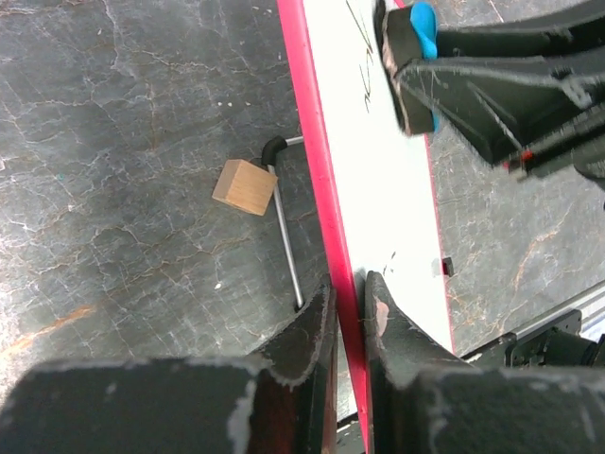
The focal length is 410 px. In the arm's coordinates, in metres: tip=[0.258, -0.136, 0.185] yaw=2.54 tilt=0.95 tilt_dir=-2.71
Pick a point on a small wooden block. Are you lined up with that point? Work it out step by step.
Small wooden block: pixel (246, 183)
Where the gripper would land if lowered vertically: (208, 234)
Gap right in the image: about 0.017 m
Gap up in the image: about 0.035 m
Image right, in the arm's axes = (cos(yaw), sin(yaw)) = (cos(2.54), sin(2.54)) = (-0.824, 0.566)
Image up, in the arm's axes = (-sin(yaw), cos(yaw)) = (-0.566, -0.824)
Move = gap right * image right + gap up * image up = 0.017 * (-0.824, 0.566) + 0.035 * (-0.566, -0.824) = (-0.034, -0.019) m
New position = tip + move = (0.258, -0.136) + (-0.034, -0.019) = (0.224, -0.155) m
Distance to move = sqrt((-0.034)^2 + (-0.019)^2) = 0.039 m
Lined up (within 0.02 m)? 0.039 >= 0.02, so no
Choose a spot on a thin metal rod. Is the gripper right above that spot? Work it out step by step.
Thin metal rod: pixel (279, 215)
Where the gripper would land if lowered vertically: (208, 234)
Gap right in the image: about 0.054 m
Gap up in the image: about 0.012 m
Image right, in the arm's axes = (cos(yaw), sin(yaw)) = (cos(2.54), sin(2.54)) = (-0.824, 0.566)
Image up, in the arm's axes = (-sin(yaw), cos(yaw)) = (-0.566, -0.824)
Move = gap right * image right + gap up * image up = 0.054 * (-0.824, 0.566) + 0.012 * (-0.566, -0.824) = (-0.051, 0.021) m
New position = tip + move = (0.258, -0.136) + (-0.051, 0.021) = (0.207, -0.115) m
Distance to move = sqrt((-0.051)^2 + 0.021^2) = 0.055 m
Lined up (within 0.02 m)? 0.055 >= 0.02, so no
